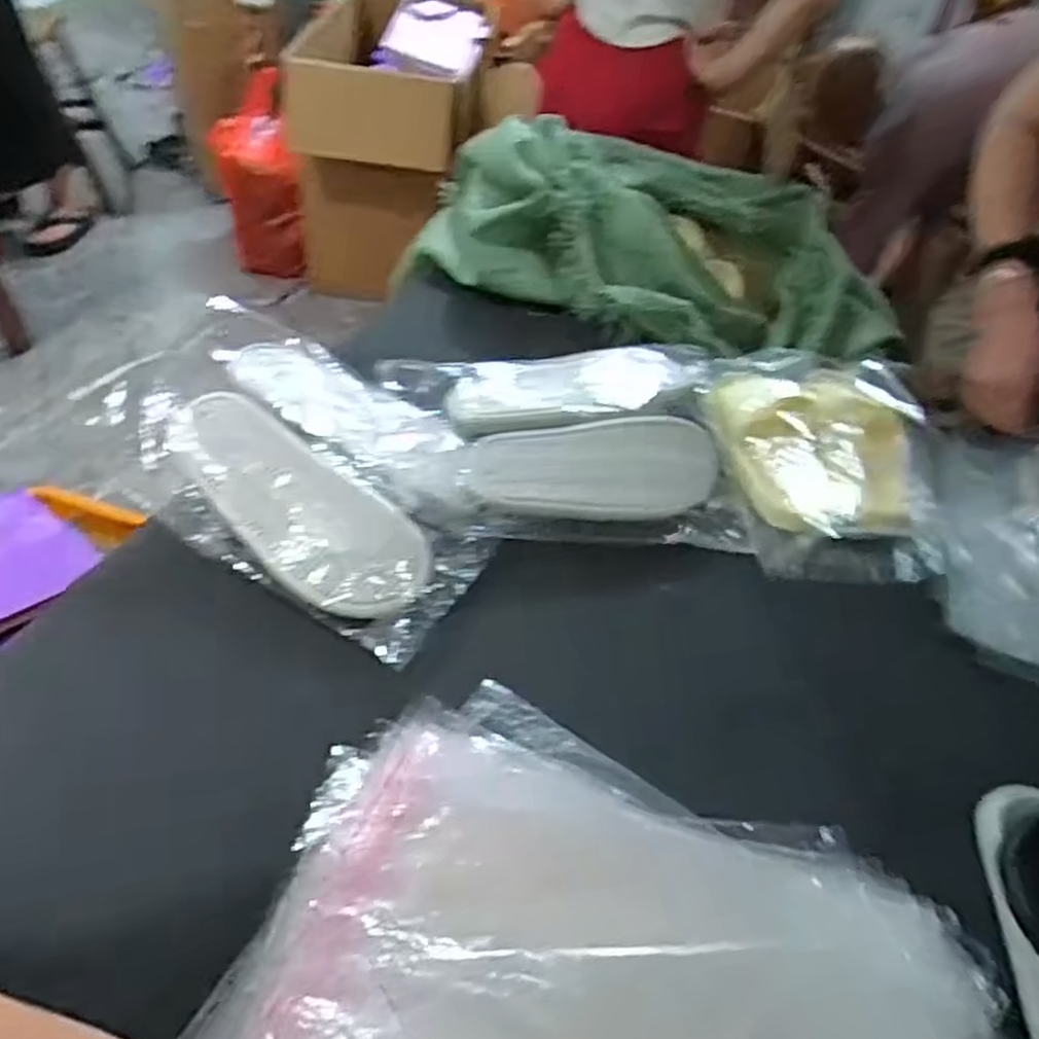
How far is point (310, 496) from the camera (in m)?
0.725
